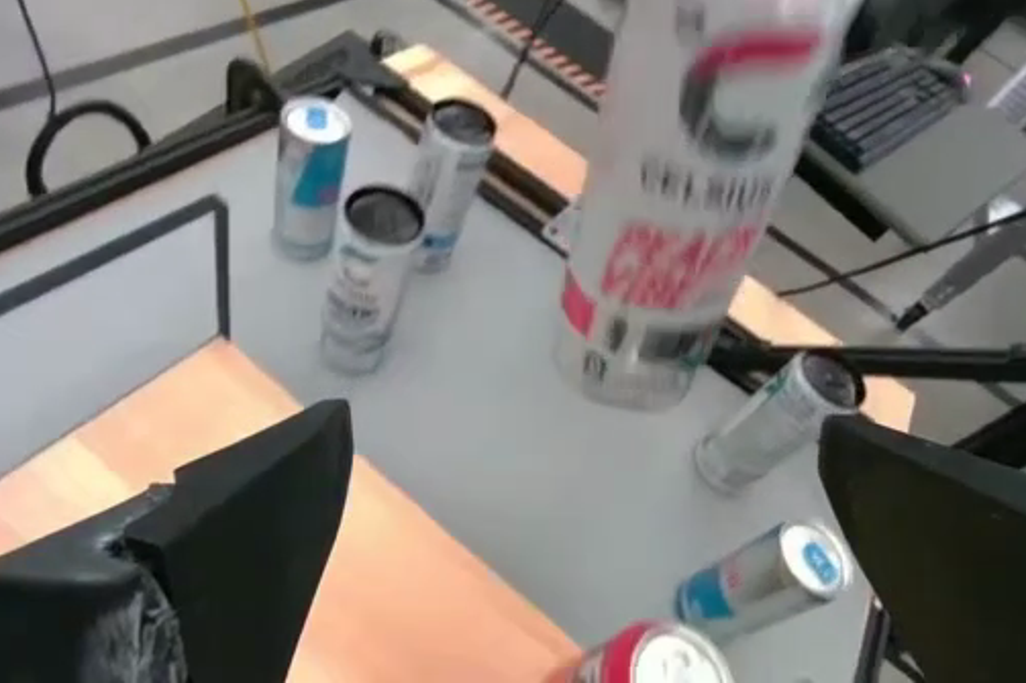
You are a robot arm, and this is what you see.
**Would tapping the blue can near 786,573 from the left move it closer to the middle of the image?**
No.

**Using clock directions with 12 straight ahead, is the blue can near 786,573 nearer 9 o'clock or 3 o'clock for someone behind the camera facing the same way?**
3 o'clock.

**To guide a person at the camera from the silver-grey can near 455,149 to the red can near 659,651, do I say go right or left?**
Right.

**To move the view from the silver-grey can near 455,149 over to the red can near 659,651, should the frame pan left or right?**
Right.

